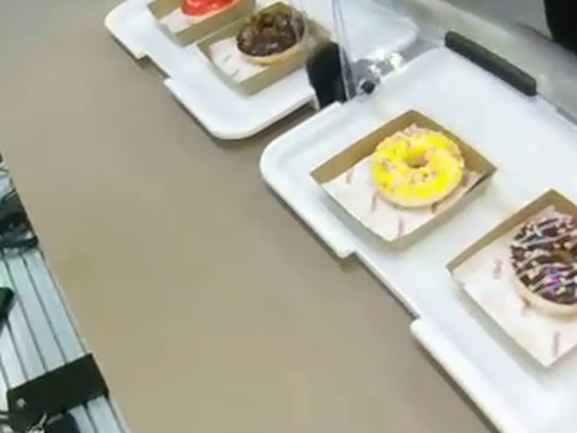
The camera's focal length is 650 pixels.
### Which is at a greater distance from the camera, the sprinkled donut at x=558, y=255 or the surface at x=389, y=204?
surface at x=389, y=204

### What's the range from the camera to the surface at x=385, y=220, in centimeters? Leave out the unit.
63.9

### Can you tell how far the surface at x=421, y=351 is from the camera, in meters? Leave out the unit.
0.547

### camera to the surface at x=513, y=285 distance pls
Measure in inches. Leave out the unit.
21.7

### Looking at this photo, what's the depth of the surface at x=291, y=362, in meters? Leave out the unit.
0.567

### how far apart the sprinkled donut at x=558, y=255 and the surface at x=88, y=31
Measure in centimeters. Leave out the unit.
85.4

